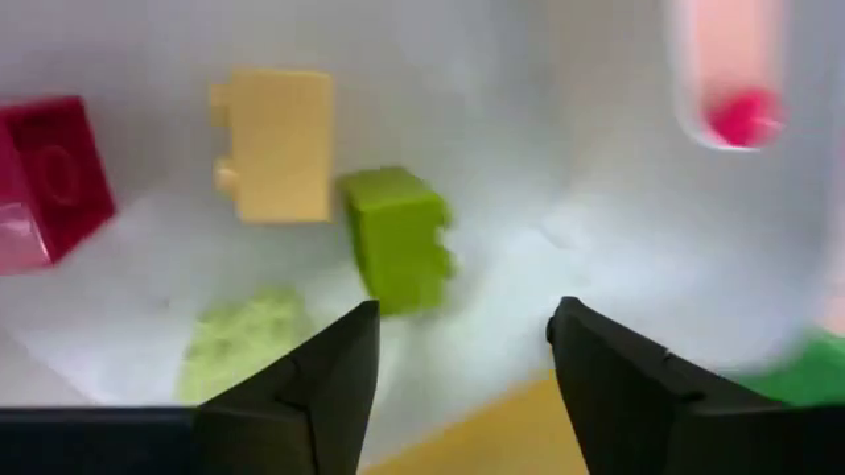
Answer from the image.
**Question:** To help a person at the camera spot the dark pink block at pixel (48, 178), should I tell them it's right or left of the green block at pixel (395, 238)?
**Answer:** left

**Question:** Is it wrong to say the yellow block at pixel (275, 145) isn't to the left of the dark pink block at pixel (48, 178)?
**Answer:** no

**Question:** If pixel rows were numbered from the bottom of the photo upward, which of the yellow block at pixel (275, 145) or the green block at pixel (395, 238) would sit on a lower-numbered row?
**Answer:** the green block

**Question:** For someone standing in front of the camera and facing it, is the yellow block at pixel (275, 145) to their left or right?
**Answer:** right

